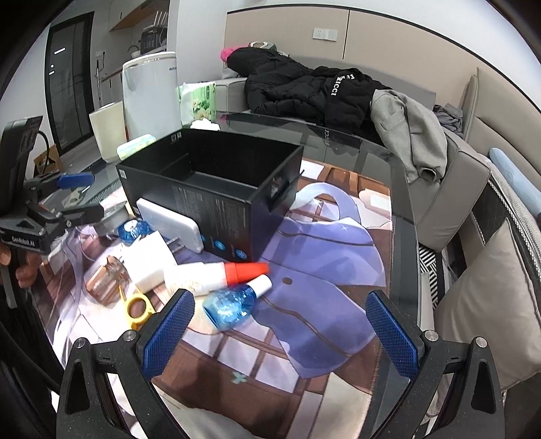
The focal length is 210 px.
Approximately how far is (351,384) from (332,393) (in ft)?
0.053

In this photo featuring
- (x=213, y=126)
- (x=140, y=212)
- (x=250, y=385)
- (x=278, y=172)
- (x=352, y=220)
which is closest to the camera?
(x=250, y=385)

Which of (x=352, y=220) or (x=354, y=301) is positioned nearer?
(x=354, y=301)

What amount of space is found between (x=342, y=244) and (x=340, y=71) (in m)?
0.875

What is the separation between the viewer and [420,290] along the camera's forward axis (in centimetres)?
18.0

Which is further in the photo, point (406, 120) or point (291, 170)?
point (406, 120)

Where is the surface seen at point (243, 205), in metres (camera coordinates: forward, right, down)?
(0.132, -0.023, -0.018)

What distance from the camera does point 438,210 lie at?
26.52 inches

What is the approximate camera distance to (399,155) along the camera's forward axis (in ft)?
2.128

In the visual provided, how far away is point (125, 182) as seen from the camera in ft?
0.577

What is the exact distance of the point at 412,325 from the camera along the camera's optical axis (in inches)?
2.74

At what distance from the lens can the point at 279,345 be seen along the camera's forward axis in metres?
0.136

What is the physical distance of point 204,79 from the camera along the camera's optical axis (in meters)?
1.237

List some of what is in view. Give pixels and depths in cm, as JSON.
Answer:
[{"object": "red cap", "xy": [241, 273], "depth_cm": 15.9}, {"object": "blue bottle", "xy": [233, 304], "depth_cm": 14.1}]

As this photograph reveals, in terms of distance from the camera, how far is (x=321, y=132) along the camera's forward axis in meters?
0.493

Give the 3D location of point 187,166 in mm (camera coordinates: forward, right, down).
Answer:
(277, -138, -101)

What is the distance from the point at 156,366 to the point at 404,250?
256mm

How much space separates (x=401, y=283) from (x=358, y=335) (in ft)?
0.264
